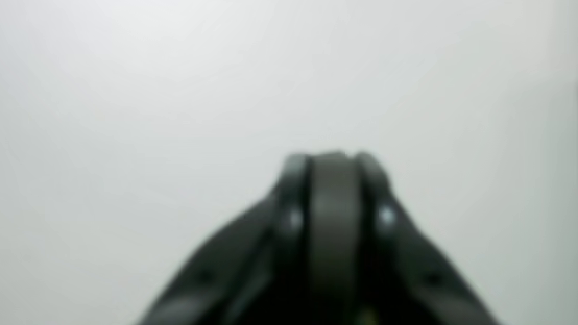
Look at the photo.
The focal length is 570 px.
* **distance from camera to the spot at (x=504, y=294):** 15.3cm
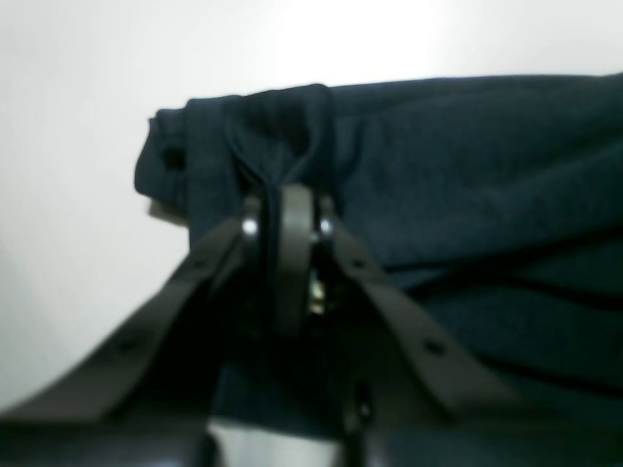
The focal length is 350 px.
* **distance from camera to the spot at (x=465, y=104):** 13.2cm
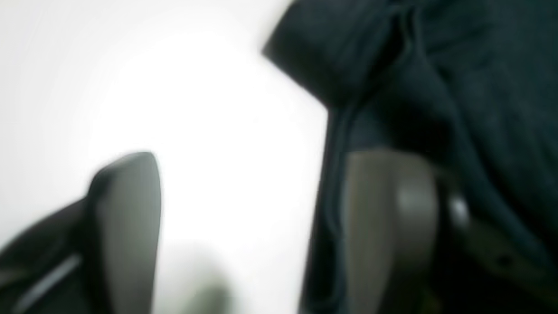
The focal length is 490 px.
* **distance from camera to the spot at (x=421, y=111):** 17.1cm
